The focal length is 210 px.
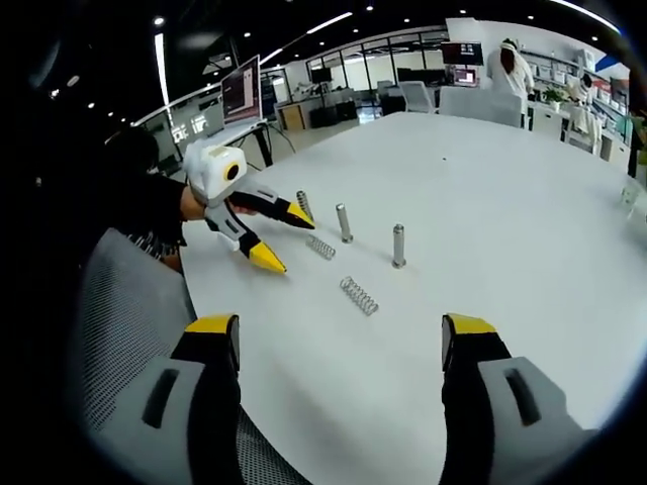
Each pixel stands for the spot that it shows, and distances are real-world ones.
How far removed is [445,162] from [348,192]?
292 mm

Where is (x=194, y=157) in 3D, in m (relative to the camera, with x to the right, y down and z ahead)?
(-0.165, -0.090, 0.209)

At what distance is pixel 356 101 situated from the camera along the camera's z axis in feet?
14.309

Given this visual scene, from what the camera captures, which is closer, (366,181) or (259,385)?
(259,385)

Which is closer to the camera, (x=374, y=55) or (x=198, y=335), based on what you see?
(x=198, y=335)

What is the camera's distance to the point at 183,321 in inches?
9.30

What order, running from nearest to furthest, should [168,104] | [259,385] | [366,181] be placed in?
[259,385], [366,181], [168,104]

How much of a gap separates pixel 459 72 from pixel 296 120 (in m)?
3.642

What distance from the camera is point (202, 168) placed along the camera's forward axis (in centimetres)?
21.6

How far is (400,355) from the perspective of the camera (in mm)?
167

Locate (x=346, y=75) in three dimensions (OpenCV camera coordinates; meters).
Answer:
(0.391, -4.153, 4.564)

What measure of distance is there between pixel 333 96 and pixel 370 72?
129.0cm

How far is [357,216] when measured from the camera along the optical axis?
36.9 cm

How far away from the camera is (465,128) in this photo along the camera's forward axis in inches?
29.23

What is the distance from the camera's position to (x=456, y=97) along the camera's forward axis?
864 millimetres

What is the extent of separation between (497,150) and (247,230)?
30.20 inches

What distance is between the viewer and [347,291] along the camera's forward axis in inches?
9.63

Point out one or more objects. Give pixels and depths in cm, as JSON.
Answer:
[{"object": "sprung pin", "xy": [302, 202], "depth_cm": 34.2}]
